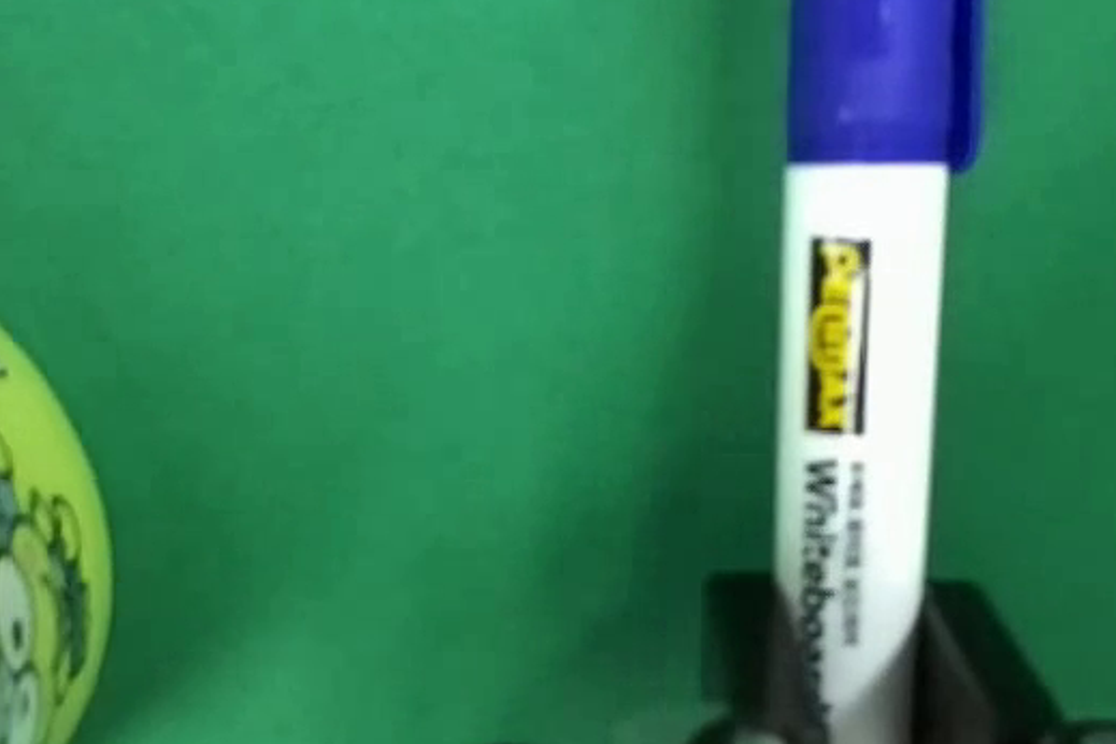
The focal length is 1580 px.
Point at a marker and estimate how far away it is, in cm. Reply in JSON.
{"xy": [882, 117], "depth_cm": 14.9}
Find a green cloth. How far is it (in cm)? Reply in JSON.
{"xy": [252, 26], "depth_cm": 16.8}
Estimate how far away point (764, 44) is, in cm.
17.0
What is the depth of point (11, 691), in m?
0.136
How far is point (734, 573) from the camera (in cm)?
18.4
